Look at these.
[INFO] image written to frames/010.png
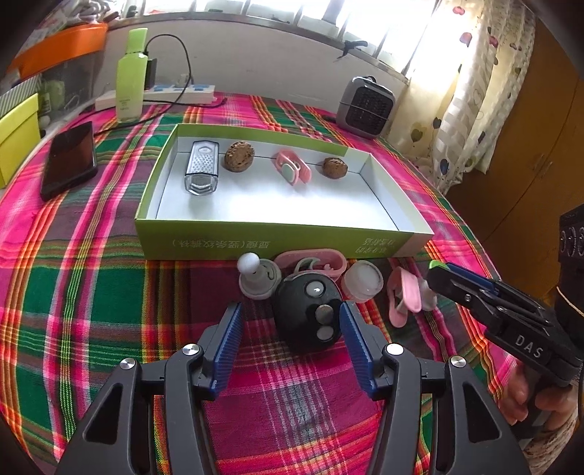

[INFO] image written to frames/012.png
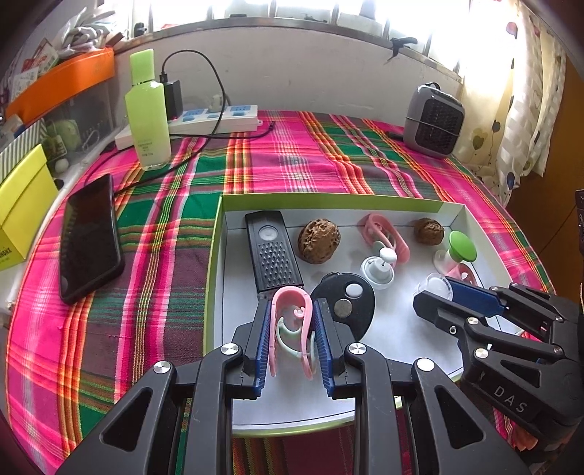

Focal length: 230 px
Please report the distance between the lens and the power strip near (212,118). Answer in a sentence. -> The camera is 28.5cm from the power strip near (212,118).
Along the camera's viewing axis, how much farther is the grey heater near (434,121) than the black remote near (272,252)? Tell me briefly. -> 15.1cm behind.
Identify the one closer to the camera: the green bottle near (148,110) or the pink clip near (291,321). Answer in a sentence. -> That would be the pink clip.
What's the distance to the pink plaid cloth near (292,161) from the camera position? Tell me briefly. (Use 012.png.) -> Roughly 24.8cm.
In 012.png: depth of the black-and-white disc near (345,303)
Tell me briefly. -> 11.9cm or so.
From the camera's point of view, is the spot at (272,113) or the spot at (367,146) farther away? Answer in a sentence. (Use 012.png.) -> The spot at (272,113) sits farther back.
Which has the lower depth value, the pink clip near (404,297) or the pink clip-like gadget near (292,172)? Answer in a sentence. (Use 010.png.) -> I'd say the pink clip.
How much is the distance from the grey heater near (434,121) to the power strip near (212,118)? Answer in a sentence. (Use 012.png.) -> I'd say 37.2cm.
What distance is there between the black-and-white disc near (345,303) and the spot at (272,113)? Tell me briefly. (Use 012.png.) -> Approximately 39.4cm.
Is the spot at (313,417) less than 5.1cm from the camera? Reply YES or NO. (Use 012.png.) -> NO
